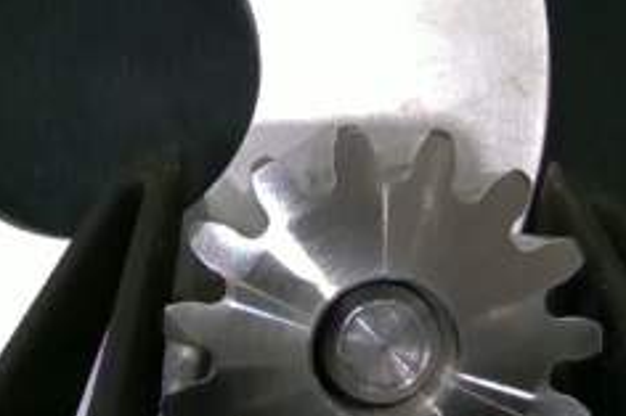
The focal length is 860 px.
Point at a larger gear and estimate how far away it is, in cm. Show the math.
Location: (385, 343)
Endpoints: (205, 351), (598, 351)
Size in the image = 598 − 205 = 393 px
Real size ≈ 4.4 cm
Distance = focal length × real size ÷ size in the image = 860 × 4.4 ÷ 393 = 9.6 cm
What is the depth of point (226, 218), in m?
0.103
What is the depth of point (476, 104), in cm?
13.2
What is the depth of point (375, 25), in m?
0.130
